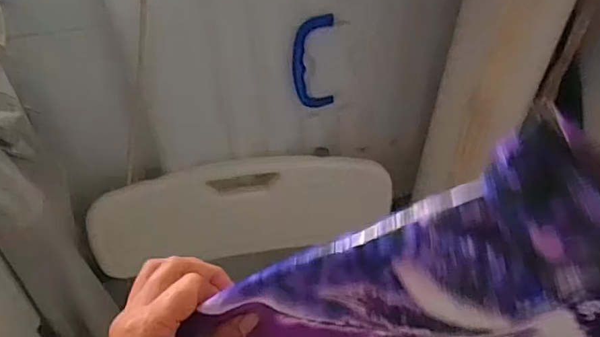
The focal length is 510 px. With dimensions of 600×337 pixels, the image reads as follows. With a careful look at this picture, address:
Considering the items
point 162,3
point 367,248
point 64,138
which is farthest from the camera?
point 64,138

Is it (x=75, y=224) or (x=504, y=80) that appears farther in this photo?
(x=75, y=224)

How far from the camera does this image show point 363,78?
0.686m

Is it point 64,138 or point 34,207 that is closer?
point 34,207

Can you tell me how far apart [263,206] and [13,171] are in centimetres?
33.5

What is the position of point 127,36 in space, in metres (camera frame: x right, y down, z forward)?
(-0.182, -0.140, 0.541)

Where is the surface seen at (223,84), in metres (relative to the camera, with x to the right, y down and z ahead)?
(-0.094, -0.104, 0.632)

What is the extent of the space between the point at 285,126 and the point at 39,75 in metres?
0.310

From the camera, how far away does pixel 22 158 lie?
0.548 m

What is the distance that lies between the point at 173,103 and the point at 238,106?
85 mm

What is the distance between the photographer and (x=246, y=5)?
22.47 inches

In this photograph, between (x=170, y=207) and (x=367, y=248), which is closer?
(x=367, y=248)

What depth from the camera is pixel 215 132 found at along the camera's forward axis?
0.679 metres

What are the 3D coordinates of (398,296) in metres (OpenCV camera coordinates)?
(0.044, 0.057, 0.228)

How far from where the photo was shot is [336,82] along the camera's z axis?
0.678m

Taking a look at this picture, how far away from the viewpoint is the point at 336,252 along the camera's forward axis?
0.734 ft

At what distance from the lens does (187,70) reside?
23.31 inches

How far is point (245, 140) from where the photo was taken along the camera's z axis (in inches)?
27.77

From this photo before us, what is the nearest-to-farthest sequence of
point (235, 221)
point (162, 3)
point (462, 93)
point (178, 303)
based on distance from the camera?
point (178, 303), point (162, 3), point (462, 93), point (235, 221)

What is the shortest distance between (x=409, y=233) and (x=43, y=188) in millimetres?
487

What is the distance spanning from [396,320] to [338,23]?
44.7cm

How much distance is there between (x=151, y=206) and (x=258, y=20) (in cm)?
28.3

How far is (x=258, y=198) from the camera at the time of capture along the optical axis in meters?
0.741
